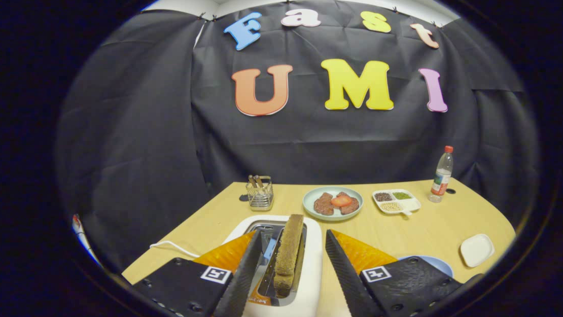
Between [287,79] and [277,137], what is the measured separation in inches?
14.21

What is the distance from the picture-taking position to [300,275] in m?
0.115

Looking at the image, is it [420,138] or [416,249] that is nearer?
[416,249]

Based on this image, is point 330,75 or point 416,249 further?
point 330,75

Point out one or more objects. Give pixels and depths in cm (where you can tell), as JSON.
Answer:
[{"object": "white toaster", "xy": [294, 299]}, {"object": "clear bottle", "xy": [442, 175]}, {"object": "white divided dish", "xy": [396, 201], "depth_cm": 45.1}, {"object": "blue plate", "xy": [438, 263]}, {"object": "pale green plate", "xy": [332, 213], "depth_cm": 46.5}, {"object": "wooden counter", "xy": [416, 228], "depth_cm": 30.2}]

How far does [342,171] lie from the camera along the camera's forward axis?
806mm

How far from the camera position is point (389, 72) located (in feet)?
1.986

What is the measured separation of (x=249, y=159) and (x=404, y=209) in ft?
2.570

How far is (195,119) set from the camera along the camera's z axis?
83.1 cm

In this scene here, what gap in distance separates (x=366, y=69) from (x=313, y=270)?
93.0cm

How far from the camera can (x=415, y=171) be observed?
69.6 cm

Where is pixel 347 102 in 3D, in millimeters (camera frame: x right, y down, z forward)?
(319, -321, 722)

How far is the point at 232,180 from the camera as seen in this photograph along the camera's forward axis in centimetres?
95.6

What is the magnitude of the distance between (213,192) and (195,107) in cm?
60.8

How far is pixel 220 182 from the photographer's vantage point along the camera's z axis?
953 millimetres

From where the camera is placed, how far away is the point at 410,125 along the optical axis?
2.120 ft

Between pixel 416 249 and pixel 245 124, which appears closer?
pixel 416 249

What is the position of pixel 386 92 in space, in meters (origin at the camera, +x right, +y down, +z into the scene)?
(0.531, -0.401, 0.645)
